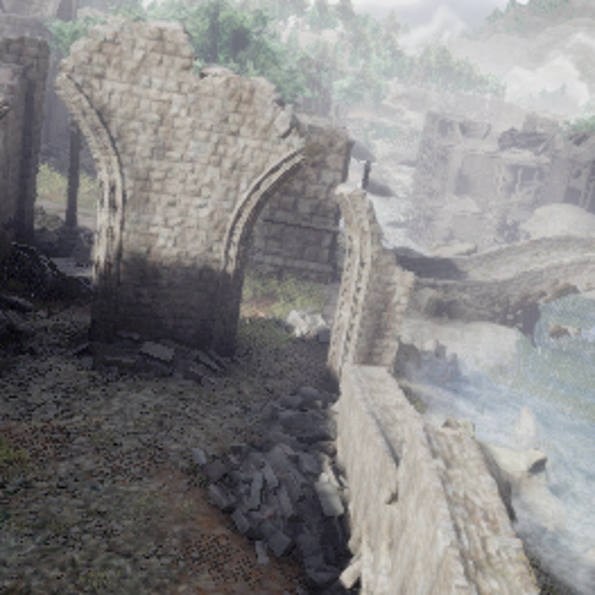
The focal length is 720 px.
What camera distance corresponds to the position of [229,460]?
13.7m

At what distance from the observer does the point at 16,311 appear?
20.7 m

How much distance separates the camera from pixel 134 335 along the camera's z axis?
18.3m

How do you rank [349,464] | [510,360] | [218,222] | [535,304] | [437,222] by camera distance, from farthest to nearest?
[437,222] > [535,304] > [510,360] > [218,222] > [349,464]

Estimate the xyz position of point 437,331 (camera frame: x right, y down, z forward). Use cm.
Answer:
(568, 137, 2822)

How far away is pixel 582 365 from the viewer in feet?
104

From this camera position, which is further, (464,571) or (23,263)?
(23,263)

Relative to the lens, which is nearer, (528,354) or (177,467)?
(177,467)

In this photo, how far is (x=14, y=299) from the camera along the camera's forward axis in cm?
2061

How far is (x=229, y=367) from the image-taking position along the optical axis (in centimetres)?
1897

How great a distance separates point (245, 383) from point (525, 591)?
40.7ft

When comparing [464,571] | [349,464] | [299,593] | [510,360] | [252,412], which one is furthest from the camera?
[510,360]

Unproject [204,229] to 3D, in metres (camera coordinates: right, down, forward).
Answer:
(-2.06, -1.61, 17.99)

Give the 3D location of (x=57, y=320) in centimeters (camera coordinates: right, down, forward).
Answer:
(-613, 62, 2067)

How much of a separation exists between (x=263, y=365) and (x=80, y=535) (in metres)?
9.00

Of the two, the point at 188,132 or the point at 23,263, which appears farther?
the point at 23,263

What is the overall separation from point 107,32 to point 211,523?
10628 millimetres

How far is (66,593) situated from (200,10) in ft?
174

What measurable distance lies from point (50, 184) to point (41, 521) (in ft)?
94.2

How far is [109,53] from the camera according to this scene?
54.4 feet

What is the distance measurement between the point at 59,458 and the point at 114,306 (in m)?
5.52

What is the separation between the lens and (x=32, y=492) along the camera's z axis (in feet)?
40.0

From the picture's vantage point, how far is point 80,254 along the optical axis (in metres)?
24.6
